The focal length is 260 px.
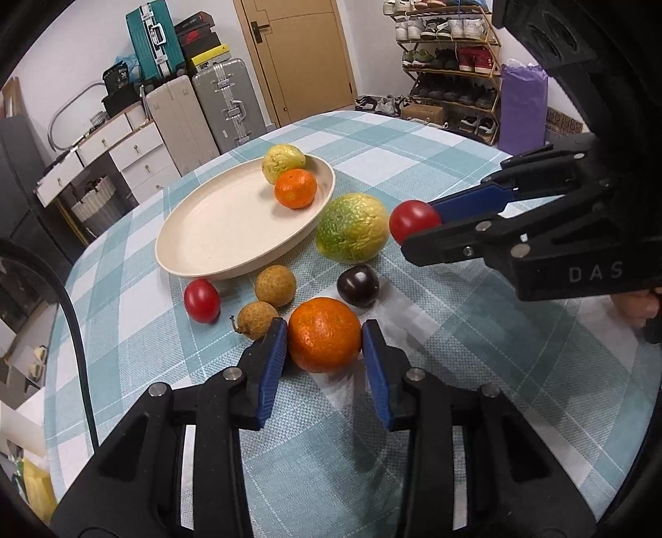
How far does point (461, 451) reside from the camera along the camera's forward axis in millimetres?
89

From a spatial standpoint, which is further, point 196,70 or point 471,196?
point 196,70

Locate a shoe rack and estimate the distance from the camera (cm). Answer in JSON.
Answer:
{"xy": [449, 62], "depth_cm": 125.9}

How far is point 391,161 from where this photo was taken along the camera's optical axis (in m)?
0.338

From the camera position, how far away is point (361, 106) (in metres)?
2.398

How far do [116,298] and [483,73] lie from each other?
6.598 feet

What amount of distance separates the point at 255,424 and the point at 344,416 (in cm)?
9.2

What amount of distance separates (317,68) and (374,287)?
9.807 feet

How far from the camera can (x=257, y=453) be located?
0.124m

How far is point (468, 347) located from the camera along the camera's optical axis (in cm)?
14.3

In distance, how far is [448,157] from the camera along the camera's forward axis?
320mm

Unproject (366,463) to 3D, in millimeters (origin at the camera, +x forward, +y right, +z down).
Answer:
(110, 24, 118)

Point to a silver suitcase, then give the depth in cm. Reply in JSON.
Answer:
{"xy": [230, 102], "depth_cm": 164.5}

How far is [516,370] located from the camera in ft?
0.394

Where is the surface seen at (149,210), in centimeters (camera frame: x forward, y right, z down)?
(43.5, -36.4, -10.2)

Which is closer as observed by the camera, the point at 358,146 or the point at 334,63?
the point at 358,146

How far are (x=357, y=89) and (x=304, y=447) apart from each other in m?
3.358

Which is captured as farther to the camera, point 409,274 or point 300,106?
point 300,106

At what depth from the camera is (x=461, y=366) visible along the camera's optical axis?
0.136 meters
